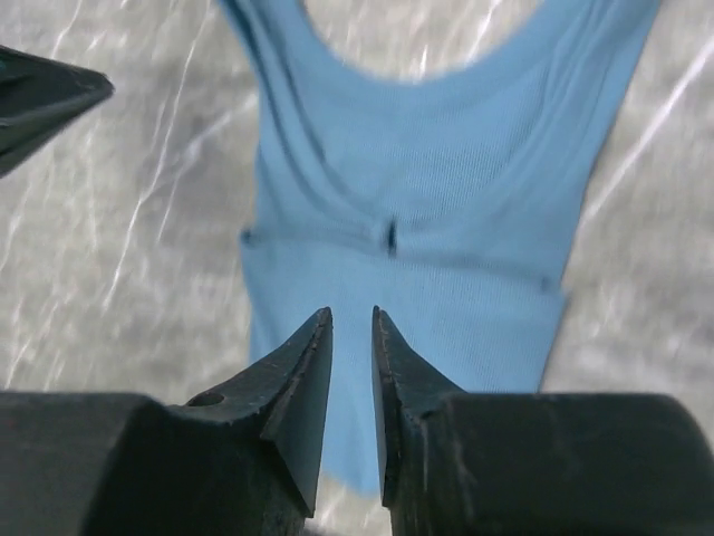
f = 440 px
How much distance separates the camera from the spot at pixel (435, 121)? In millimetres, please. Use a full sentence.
From the viewpoint of this photo, the spot at pixel (435, 121) is 260 millimetres away.
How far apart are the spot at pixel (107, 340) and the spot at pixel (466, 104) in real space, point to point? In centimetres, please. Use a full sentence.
Measured point to point, the spot at pixel (107, 340) and the spot at pixel (466, 104) are 34.8 centimetres apart.
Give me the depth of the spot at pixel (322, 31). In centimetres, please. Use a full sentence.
From the viewpoint of this photo, the spot at pixel (322, 31) is 28.0 centimetres away.
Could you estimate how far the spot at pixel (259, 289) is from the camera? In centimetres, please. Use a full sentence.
The camera sees the spot at pixel (259, 289) at a depth of 31.7 centimetres.
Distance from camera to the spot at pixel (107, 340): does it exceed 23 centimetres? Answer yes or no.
yes
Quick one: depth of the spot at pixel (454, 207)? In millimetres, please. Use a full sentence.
The range from the camera to the spot at pixel (454, 207) is 262 millimetres.
